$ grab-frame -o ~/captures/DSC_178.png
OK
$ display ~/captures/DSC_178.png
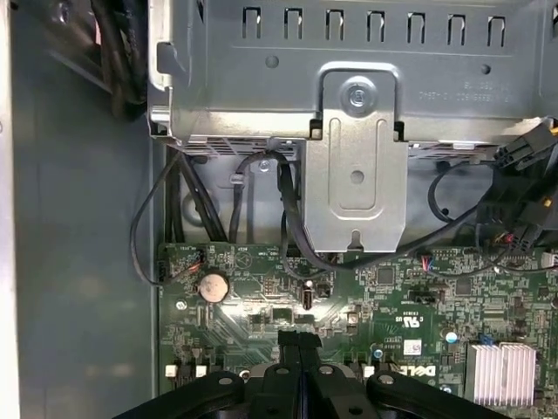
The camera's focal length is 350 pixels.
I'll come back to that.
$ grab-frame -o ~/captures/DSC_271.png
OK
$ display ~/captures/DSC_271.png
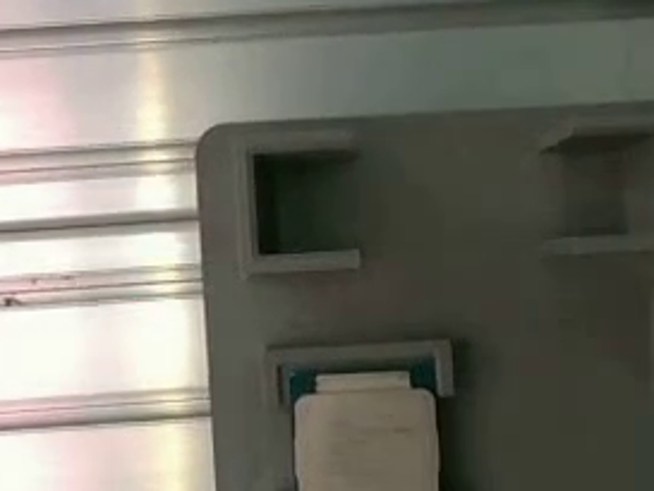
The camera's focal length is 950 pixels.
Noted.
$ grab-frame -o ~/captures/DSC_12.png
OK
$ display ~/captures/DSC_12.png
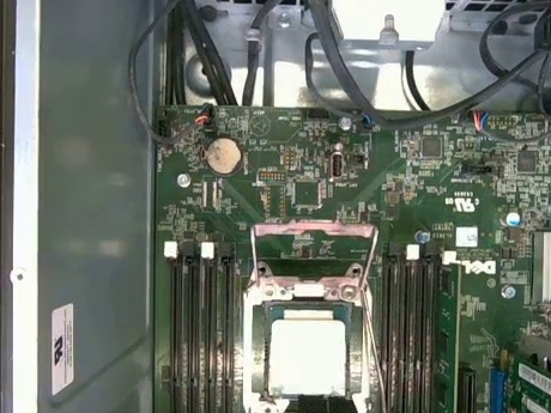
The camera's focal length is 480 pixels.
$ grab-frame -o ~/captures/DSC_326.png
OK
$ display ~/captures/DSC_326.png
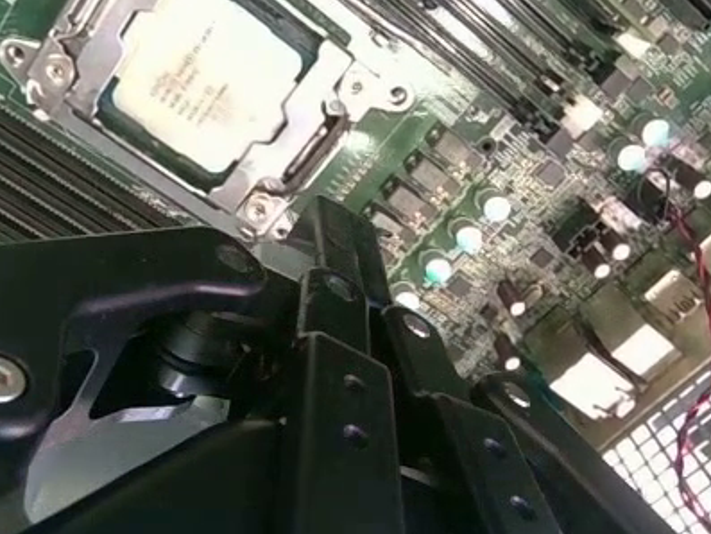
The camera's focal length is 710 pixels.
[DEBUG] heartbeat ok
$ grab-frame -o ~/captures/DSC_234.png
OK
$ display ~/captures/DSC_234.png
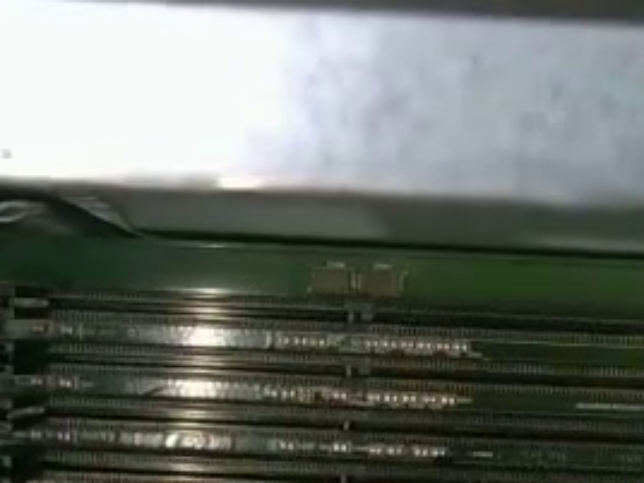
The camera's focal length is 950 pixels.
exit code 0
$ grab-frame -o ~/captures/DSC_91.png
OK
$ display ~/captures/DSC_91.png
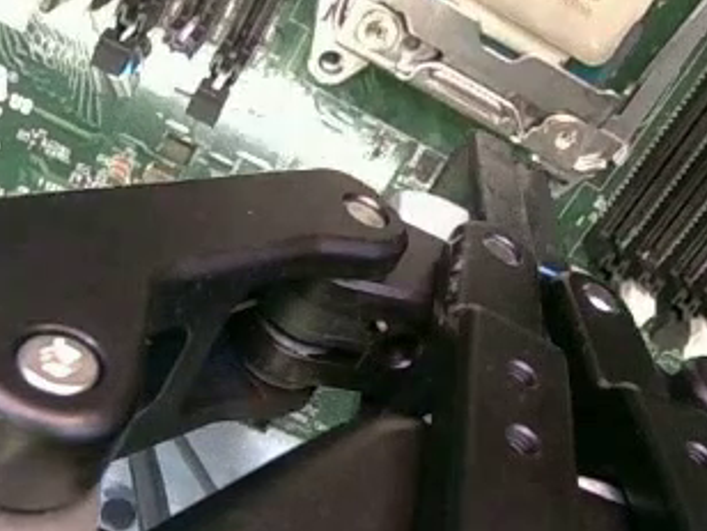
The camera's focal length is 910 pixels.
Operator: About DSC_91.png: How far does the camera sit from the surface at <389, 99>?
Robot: About 20.2 centimeters
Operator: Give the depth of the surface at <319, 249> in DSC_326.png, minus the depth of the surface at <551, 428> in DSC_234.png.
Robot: -3.4 centimeters
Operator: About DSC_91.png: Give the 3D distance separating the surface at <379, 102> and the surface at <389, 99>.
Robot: About 0.2 centimeters
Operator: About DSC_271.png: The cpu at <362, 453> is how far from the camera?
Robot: About 28.4 centimeters
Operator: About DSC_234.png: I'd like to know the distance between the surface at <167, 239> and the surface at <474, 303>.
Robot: About 6.1 centimeters
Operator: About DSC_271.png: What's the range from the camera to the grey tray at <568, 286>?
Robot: About 30.1 centimeters
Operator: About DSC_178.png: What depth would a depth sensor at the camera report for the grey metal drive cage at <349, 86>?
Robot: About 16.1 centimeters
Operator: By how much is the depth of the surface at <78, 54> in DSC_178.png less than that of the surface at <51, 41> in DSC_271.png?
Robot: 16.3 centimeters
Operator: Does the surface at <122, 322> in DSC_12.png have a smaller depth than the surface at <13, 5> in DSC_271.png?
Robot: Yes
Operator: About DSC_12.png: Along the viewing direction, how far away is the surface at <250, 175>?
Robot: About 28.5 centimeters
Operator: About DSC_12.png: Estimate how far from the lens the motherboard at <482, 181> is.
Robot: About 28.1 centimeters
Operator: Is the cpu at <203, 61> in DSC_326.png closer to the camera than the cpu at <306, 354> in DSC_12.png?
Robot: Yes
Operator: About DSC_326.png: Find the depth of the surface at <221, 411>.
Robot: About 11.6 centimeters
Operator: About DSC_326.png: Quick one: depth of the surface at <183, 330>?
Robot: About 10.5 centimeters
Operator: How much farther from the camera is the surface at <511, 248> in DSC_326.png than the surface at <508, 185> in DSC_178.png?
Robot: 5.3 centimeters
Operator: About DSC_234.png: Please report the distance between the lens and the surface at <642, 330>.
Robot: About 17.6 centimeters
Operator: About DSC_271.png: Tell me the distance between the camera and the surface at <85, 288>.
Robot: About 30.4 centimeters
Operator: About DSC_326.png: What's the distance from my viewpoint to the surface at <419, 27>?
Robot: About 20.2 centimeters
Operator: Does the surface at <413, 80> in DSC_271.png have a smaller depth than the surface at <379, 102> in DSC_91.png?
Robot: No
